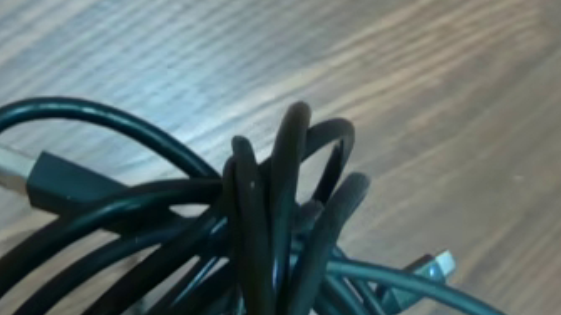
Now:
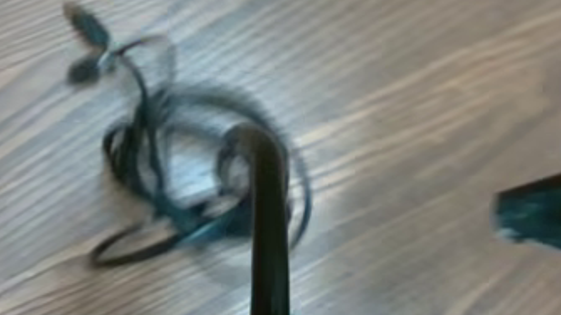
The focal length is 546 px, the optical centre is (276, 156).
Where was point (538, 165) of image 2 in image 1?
[540, 107]
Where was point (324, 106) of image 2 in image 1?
[304, 47]
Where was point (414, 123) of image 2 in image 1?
[406, 64]
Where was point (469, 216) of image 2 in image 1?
[470, 167]
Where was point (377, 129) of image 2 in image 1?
[366, 73]
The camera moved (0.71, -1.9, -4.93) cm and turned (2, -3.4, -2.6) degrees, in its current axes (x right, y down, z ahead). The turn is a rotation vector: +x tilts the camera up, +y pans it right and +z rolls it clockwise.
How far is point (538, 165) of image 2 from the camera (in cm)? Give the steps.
In image 1: (540, 107)
Lens distortion: small
Without the rotation = (540, 107) rotated by (-2, 3.4, 2.6) degrees = (582, 138)
Shift in x = 582 - 538 = 44 px
Pixels from centre = 582 - 276 = 306 px
Depth = (focal length * move right - pixels from centre * move ahead) / shift = (546 * 0.71 - 306 * (-4.93)) / 44 = (387.66 - (-1508.58)) / 44 = 1896.24 / 44 = 43.1 cm
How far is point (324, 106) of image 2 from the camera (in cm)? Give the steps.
In image 1: (304, 47)
Lens distortion: small
Without the rotation = (304, 47) rotated by (-2, 3.4, 2.6) degrees = (341, 68)
Shift in y = 68 - 106 = -38 px
Pixels from centre = 68 - 156 = -88 px
Depth = (focal length * move down - pixels from centre * move ahead) / shift = (546 * (-1.9) - (-88) * (-4.93)) / (-38) = (-1037.4 - 433.84) / (-38) = -1471.24 / (-38) = 38.7 cm
